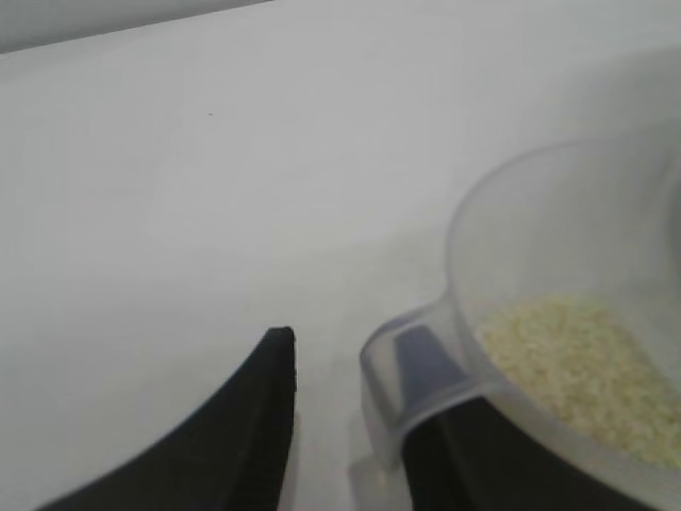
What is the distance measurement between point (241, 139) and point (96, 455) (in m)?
0.145

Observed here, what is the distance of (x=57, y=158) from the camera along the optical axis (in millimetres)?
249

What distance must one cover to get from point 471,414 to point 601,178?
16.7cm

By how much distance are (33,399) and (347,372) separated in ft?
0.312

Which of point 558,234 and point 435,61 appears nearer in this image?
point 558,234

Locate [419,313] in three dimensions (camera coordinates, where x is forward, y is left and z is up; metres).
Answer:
(0.180, -0.023, -0.024)

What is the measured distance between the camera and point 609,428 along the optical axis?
12.8cm

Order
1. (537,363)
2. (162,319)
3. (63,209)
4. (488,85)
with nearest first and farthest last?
(537,363) < (162,319) < (63,209) < (488,85)

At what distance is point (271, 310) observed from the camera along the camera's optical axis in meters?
0.184

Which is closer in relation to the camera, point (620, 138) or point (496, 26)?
point (620, 138)

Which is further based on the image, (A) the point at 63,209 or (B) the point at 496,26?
(B) the point at 496,26

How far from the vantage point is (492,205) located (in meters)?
0.213

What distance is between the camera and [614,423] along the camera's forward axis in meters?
0.128

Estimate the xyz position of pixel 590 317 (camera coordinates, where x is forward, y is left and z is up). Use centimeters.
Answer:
(14.5, -6.3, -2.0)

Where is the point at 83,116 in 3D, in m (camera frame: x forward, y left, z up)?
(0.272, 0.131, 0.062)

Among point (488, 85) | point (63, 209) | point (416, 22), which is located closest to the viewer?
point (63, 209)

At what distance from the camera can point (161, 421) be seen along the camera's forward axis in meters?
0.159

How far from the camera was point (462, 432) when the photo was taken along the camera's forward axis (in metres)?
0.079

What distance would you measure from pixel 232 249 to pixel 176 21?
0.668 ft

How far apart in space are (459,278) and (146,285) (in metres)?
0.110

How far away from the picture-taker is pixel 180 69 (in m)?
0.298

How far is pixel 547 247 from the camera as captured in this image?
198 mm

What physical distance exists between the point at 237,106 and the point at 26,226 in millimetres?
108
